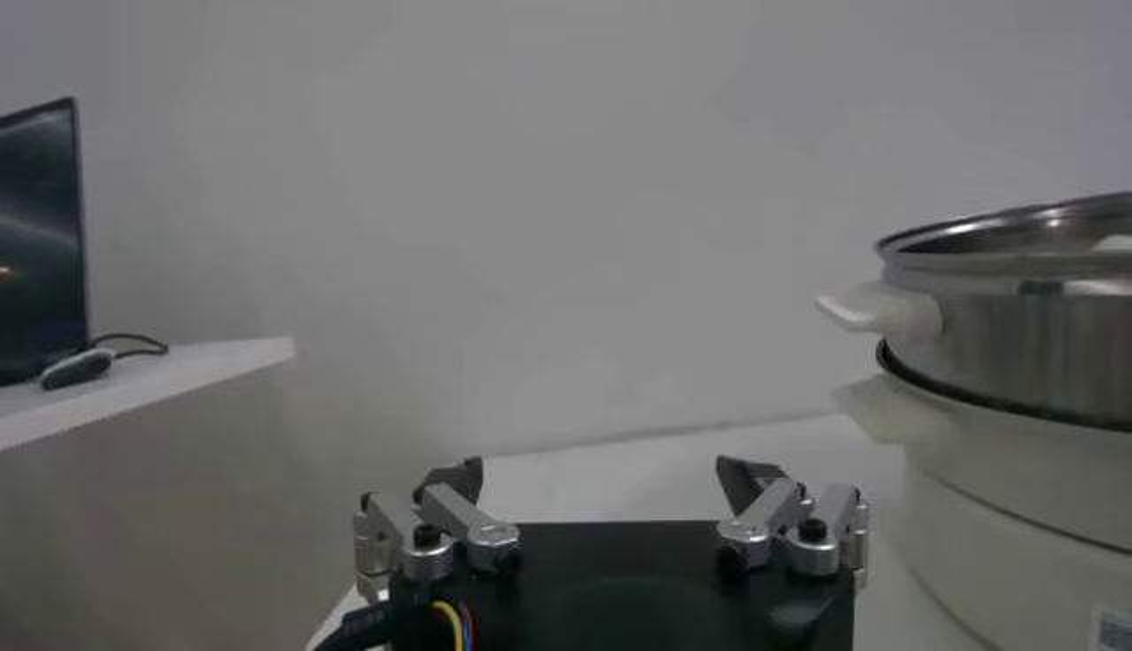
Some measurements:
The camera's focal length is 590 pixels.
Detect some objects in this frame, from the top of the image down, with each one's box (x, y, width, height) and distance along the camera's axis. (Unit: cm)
- black monitor: [0, 99, 88, 285], 52.8 cm
- white electric steamer pot: [817, 193, 315, 458], 26.1 cm
- white shelf: [0, 338, 295, 113], 32.7 cm
- computer mouse: [39, 347, 76, 44], 42.3 cm

